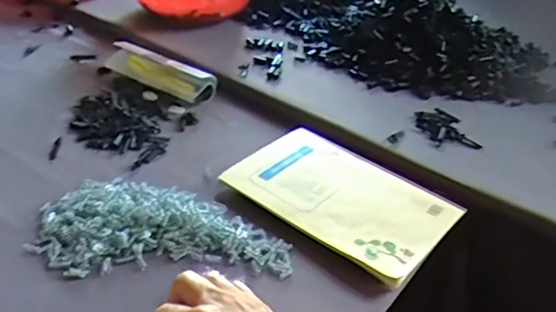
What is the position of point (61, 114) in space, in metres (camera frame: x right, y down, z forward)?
(-0.262, -0.051, 0.660)

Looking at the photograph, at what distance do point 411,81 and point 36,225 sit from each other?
20.01 inches

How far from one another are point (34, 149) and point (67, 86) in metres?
0.147

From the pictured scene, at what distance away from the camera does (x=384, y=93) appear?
0.731 m

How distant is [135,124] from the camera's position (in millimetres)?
631

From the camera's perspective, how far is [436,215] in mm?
530

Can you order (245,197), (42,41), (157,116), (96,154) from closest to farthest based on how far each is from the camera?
1. (245,197)
2. (96,154)
3. (157,116)
4. (42,41)

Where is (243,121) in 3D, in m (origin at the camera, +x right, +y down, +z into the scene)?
(-0.043, -0.043, 0.684)

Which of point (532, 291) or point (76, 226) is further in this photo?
point (532, 291)

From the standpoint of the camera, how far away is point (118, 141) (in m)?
0.607

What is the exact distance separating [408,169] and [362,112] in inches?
4.96

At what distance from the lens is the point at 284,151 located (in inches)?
23.57

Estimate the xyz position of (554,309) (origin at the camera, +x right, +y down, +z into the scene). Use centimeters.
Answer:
(32.2, 17.9, 63.4)

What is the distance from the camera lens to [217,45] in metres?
0.833

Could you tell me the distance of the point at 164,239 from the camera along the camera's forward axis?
0.480 meters

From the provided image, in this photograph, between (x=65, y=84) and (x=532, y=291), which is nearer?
(x=532, y=291)

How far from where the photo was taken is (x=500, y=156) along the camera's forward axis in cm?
61.8

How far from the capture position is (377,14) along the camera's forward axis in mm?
852

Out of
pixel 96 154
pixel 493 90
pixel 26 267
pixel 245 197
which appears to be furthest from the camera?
pixel 493 90

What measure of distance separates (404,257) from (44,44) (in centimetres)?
63.8

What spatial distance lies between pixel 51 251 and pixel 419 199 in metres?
0.350

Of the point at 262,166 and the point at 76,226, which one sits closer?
the point at 76,226

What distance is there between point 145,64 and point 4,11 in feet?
1.151
